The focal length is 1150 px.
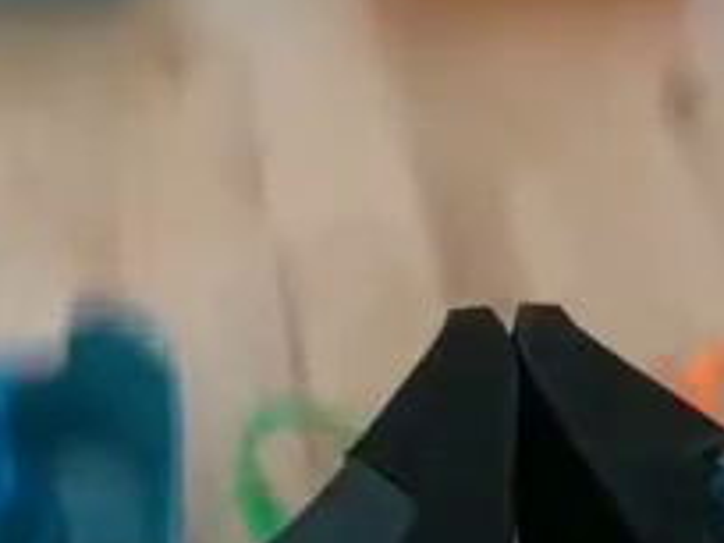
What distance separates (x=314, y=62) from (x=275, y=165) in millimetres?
50

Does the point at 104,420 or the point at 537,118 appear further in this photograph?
the point at 537,118

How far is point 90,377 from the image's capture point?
0.931 feet

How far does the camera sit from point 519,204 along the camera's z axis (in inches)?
14.52

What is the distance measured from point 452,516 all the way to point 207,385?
10.43 inches

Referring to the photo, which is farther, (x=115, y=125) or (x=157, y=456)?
(x=115, y=125)

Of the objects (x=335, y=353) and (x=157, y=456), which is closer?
(x=157, y=456)

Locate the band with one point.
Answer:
(285,473)

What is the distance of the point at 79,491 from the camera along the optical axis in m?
0.30

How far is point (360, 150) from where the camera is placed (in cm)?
38.0

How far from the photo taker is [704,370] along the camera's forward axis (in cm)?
33.2

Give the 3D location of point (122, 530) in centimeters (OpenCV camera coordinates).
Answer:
(-6.0, 6.5, 29.8)

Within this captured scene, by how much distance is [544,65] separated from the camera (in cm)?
40.5

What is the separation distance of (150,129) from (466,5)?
128 mm

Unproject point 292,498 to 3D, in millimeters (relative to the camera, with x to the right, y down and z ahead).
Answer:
(-18, 59, 309)

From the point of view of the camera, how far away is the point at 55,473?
0.30m

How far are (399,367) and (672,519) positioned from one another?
10.48 inches

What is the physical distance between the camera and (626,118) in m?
0.39
